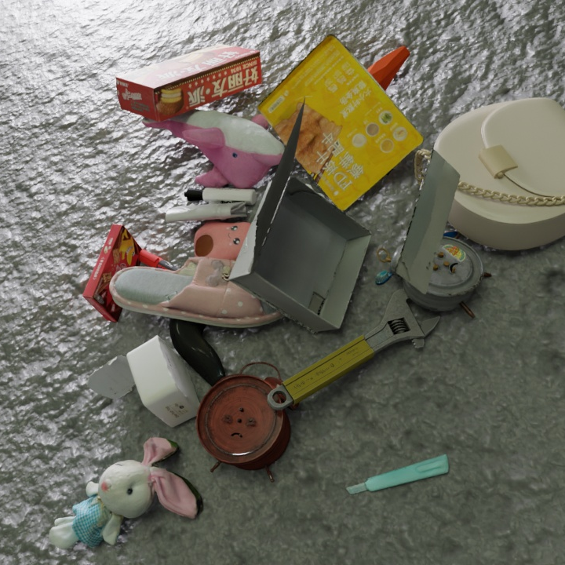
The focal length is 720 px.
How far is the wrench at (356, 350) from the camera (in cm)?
93.8
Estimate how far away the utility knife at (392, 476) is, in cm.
88.0
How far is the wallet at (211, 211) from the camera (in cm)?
114.7
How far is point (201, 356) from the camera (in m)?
1.02
